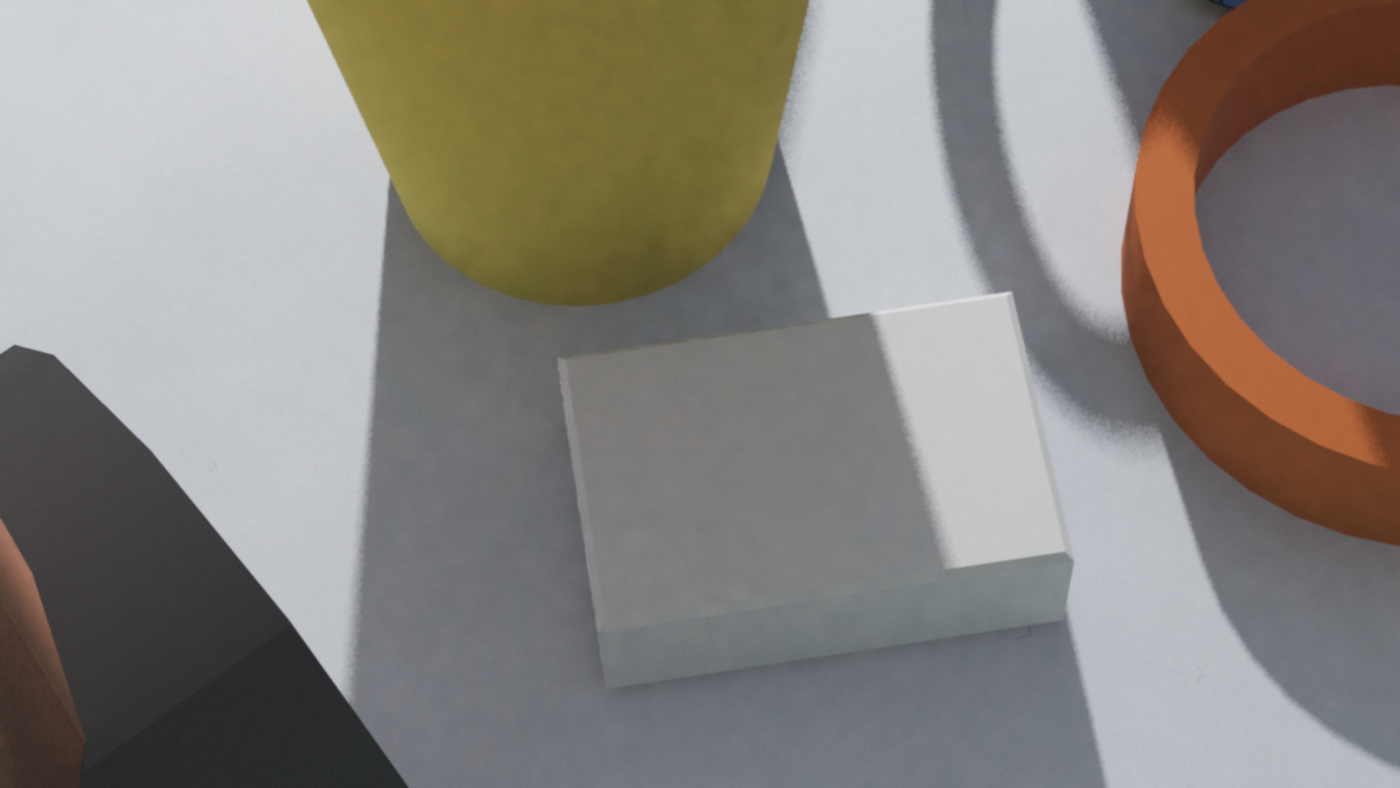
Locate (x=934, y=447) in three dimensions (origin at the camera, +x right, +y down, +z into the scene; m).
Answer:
(0.035, 0.008, 0.463)

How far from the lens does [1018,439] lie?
0.464 m

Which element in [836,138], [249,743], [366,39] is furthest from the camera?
[836,138]

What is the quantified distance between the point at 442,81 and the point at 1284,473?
14.1 centimetres

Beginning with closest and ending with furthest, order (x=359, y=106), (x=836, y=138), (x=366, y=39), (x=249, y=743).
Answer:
(x=249, y=743), (x=366, y=39), (x=359, y=106), (x=836, y=138)

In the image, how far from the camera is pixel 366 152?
1.700ft

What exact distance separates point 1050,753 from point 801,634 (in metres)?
0.041

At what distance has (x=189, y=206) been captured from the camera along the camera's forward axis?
0.514 meters

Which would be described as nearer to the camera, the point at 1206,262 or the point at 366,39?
the point at 366,39

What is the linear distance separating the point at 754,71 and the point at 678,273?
0.056m

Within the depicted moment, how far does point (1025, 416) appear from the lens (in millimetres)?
465

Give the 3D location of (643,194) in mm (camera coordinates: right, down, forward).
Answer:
(-8, -30, 468)

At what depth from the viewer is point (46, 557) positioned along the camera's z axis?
10.55 inches

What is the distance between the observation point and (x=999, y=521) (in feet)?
1.500

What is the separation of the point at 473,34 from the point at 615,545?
3.24 inches

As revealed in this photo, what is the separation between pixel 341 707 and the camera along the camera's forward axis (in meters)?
0.265

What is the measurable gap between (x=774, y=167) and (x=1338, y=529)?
4.29 inches

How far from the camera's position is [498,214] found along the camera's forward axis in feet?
1.553

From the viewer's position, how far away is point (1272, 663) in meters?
0.471

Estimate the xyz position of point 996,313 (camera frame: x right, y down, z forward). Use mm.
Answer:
(45, -12, 474)

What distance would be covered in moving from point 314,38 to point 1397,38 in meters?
0.179

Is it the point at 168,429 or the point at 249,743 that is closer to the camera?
the point at 249,743
